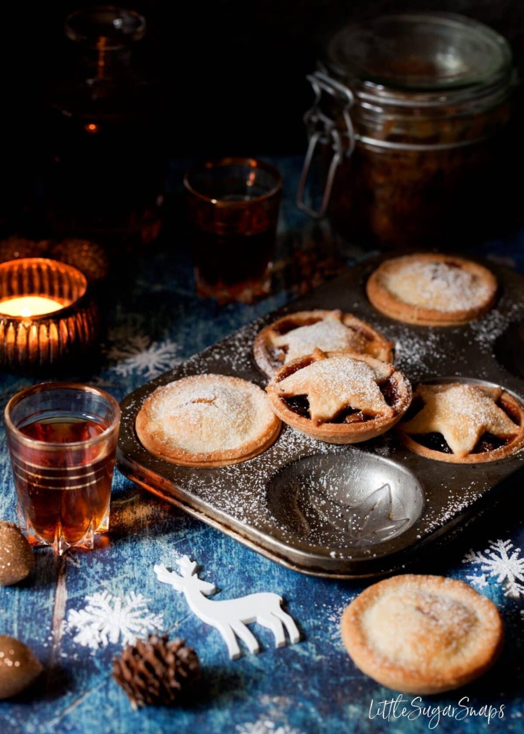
In the real world, how wide is the golden baked pastry crust seen at x=422, y=632? Give it in cm.
Roughly 6.1 centimetres.

Determine the physical width of the glass of amber liquid seen at x=63, y=462. Give it in cm.
My estimate is 4.2 centimetres.

the glass jar lid vs the golden baked pastry crust seen at x=422, y=632, which is further away
The glass jar lid lies farther out.

Measure the glass of amber liquid seen at x=63, y=462 to the golden baked pastry crust seen at x=422, y=632, straight line. Give it in cm.
I get 15.6 centimetres.

